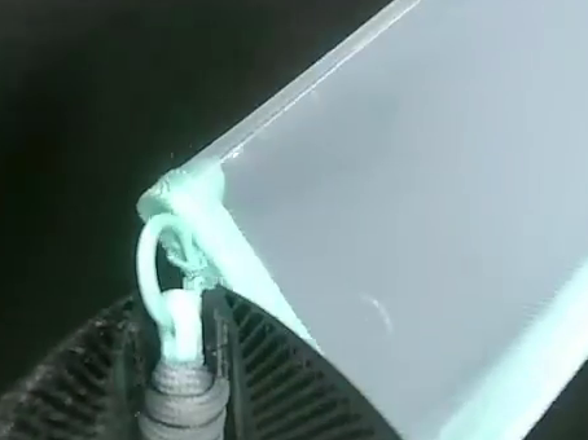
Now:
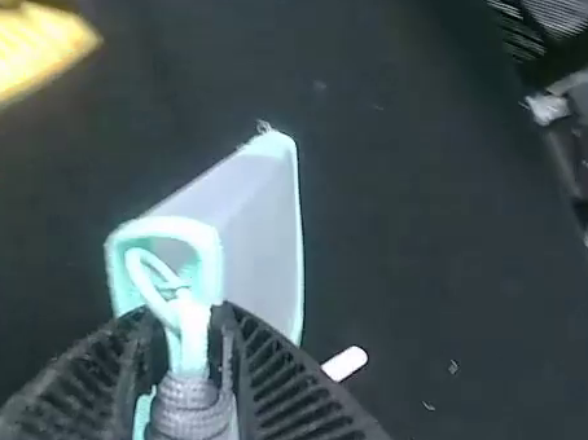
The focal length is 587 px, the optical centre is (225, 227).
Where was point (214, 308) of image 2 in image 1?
moved
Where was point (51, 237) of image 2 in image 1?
[75, 183]
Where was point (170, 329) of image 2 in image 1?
moved
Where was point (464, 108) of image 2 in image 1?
out of view
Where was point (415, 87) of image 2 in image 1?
out of view
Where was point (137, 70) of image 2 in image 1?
out of view
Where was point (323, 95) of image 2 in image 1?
out of view
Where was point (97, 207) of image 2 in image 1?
[147, 121]
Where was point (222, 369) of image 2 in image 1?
moved
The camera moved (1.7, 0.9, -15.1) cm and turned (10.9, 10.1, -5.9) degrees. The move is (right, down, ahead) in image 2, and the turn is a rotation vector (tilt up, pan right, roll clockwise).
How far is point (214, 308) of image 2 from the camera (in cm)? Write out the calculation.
In image 1: it moved, so can't triangulate
Depth by eye ≈ 13.3 cm
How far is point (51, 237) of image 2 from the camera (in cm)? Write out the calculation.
In image 1: (75, 183)
Lens distortion: small
Without the rotation = (75, 183) rotated by (-10.9, -10.1, 5.9) degrees = (-42, 274)
Shift in x = -42 - 51 = -93 px
Pixels from centre = -42 - 225 = -267 px
Depth = (focal length × move right - pixels from centre × move ahead) / shift = (587 × 1.7 - (-267) × (-15.1)) / (-93) = (997.9 - 4031.7) / (-93) = -3033.8 / (-93) = 32.6 cm
